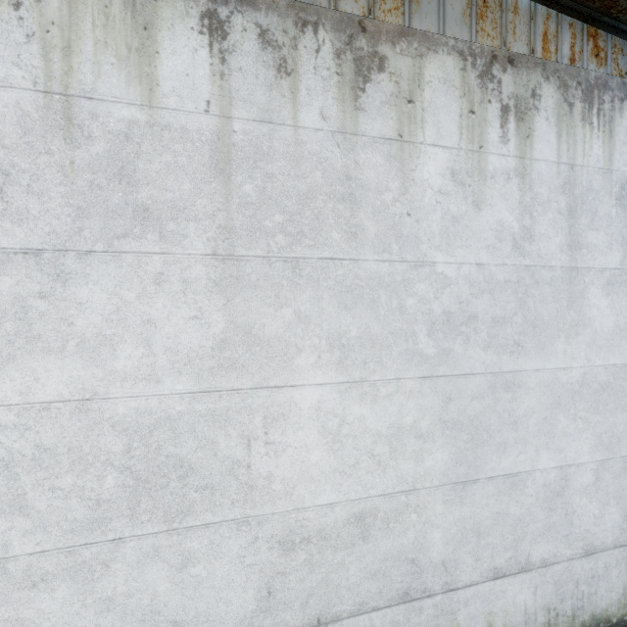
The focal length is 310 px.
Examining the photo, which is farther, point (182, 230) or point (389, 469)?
point (389, 469)

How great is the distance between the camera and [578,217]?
14.0ft

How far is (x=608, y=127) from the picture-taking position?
14.4 ft

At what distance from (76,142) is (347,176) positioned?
259 centimetres

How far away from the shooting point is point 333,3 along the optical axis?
339cm

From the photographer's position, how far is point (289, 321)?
10.9 ft

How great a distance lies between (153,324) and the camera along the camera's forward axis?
3.01 m

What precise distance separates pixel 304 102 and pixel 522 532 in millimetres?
5914

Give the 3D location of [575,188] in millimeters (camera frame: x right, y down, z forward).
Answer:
(3553, -1693, 4250)

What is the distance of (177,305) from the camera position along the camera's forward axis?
10.0 ft

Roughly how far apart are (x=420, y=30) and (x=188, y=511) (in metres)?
5.85

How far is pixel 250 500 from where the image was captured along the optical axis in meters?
3.26

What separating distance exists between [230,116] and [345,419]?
3.40m

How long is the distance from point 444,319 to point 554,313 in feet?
5.59

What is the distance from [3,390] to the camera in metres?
2.73

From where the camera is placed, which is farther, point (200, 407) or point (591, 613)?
point (591, 613)

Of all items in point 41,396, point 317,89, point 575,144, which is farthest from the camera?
point 575,144

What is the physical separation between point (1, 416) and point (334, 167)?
3925mm

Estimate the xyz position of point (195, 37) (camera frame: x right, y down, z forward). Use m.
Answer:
(-1.15, -2.69, 3.06)

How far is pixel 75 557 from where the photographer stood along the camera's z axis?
9.45 feet

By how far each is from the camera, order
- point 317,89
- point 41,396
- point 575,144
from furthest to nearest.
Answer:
point 575,144 > point 317,89 > point 41,396

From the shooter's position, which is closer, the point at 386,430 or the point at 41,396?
the point at 41,396

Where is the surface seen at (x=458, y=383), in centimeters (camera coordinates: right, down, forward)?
(179, 86, 385)
